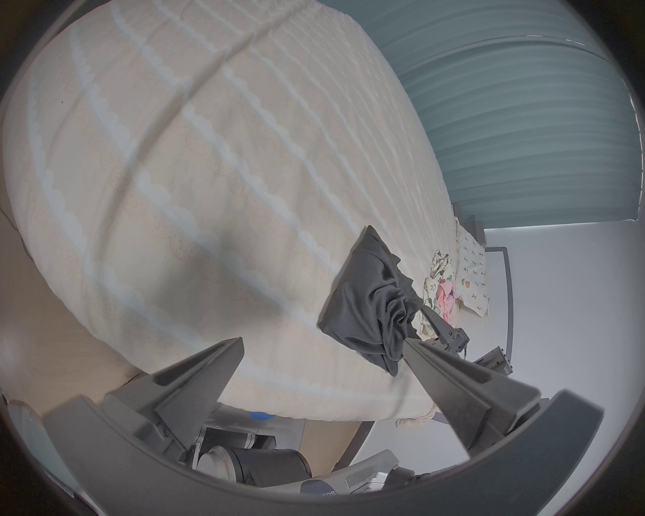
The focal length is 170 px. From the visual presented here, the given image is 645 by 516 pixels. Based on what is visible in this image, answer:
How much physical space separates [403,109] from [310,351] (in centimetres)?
94.8

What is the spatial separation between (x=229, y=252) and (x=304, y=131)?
0.188m

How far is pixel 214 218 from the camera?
137 mm

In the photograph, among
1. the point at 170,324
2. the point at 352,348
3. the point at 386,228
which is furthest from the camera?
the point at 386,228

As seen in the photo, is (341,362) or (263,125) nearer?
(263,125)

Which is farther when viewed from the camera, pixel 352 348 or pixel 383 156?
pixel 383 156

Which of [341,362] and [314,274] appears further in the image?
[341,362]

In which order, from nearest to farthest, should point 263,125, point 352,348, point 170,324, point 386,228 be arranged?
point 170,324
point 263,125
point 352,348
point 386,228

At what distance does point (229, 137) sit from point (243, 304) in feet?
0.552

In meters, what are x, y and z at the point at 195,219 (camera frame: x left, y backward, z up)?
(0.107, -0.126, 0.033)

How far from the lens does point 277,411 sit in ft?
0.539

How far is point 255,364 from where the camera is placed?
0.154 meters

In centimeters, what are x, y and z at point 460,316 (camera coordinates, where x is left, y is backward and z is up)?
(-107.4, -109.1, -44.8)

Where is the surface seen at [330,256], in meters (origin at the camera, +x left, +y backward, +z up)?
(-0.011, -0.232, 0.002)

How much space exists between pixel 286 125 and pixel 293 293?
0.688 feet

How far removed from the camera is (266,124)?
0.554 ft

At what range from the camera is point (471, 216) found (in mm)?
1471

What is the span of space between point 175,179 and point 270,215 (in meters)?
0.097

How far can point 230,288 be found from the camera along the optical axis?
0.477 feet

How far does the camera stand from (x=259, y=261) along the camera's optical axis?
16.5 centimetres

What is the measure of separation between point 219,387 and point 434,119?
1728 mm

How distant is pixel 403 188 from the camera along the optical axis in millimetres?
430

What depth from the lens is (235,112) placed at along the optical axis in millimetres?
142
